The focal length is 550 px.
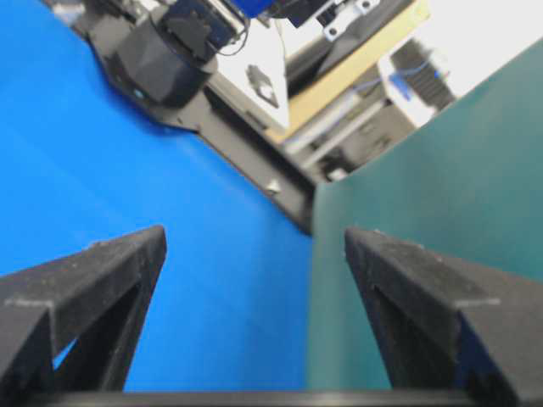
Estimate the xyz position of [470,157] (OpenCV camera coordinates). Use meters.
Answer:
(0.279, -0.072, 0.754)

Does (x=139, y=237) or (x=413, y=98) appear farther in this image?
(x=413, y=98)

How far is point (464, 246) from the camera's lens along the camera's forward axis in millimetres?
649

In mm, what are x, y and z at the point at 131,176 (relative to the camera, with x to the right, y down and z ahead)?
(-156, -38, 635)

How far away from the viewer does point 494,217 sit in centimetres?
64.6

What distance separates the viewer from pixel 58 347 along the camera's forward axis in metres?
0.088

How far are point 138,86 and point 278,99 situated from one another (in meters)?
0.555

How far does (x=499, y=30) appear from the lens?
7.885 feet

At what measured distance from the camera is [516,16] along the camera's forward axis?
236.9cm

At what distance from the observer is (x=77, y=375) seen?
4.59 inches

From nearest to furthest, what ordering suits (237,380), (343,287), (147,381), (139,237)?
(139,237), (147,381), (237,380), (343,287)

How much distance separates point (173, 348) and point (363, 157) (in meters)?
2.706

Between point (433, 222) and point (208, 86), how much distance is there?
1.359 ft

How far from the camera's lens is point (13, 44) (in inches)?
24.25

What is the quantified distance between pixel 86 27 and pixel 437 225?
0.534 metres

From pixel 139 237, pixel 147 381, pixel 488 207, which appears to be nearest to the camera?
pixel 139 237

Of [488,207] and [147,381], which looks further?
[488,207]

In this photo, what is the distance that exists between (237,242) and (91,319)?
0.621m

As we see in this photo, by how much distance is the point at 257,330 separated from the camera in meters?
0.649

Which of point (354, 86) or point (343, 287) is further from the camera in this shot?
point (354, 86)

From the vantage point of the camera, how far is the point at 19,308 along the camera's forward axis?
86 mm

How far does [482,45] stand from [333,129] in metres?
0.747

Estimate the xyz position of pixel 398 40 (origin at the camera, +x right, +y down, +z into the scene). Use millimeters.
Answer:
(542, -701, 2271)
